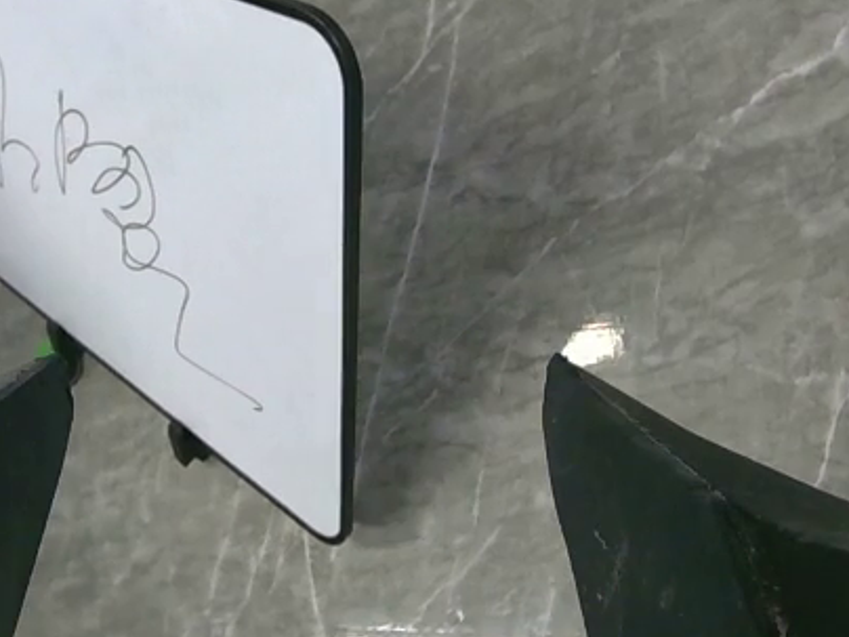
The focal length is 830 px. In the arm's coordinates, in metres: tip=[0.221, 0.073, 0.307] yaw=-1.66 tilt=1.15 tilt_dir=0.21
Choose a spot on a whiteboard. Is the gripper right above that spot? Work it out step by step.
Whiteboard: pixel (150, 120)
Spot straight below the gripper: (677, 411)
Offset right in the image ≈ -0.195 m
Offset up in the image ≈ 0.137 m
Image right, in the arm's axes = (cos(yaw), sin(yaw)) = (cos(-1.66), sin(-1.66)) = (-0.089, -0.996)
Image up, in the arm's axes = (-sin(yaw), cos(yaw)) = (0.996, -0.089)
Move = offset right * image right + offset up * image up = -0.195 * (-0.089, -0.996) + 0.137 * (0.996, -0.089) = (0.154, 0.182) m
New position = tip + move = (0.221, 0.073) + (0.154, 0.182) = (0.375, 0.255) m
Distance to move = sqrt(0.154^2 + 0.182^2) = 0.238 m
Lined up (within 0.02 m)? 0.238 >= 0.02, so no
